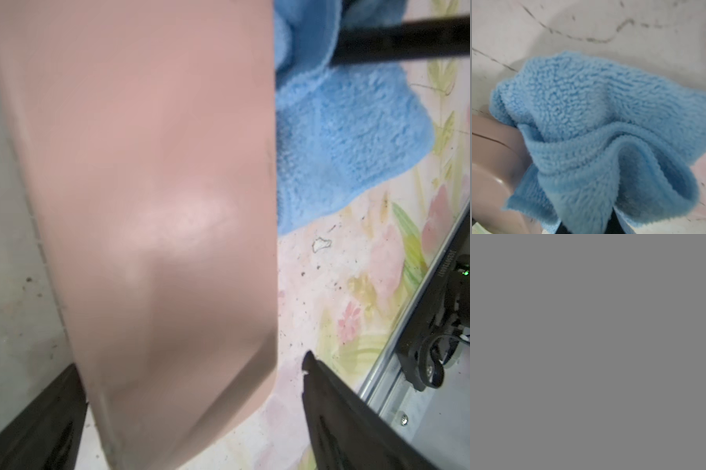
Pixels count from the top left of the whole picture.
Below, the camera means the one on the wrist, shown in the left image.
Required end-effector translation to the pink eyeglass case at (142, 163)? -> left 1.3 cm; up 7.3 cm; forward 0.0 cm
